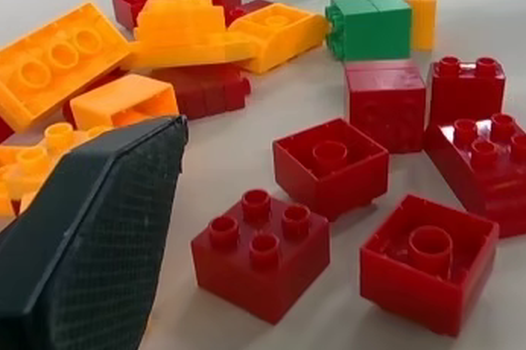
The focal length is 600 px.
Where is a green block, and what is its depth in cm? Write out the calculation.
Position in the image: (371, 23)
Opposite edges: (332, 28), (411, 24)
Size in the image = sqrt((411 - 332)^2 + (28 - 24)^2) = 79 px
True size ≈ 4.2 cm
Distance from the camera = focal length * true size / size in the image = 600 * 4.2 / 79 = 31.9 cm
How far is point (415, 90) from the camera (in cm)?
23.9
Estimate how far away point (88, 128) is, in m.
0.231
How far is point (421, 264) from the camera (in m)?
0.165
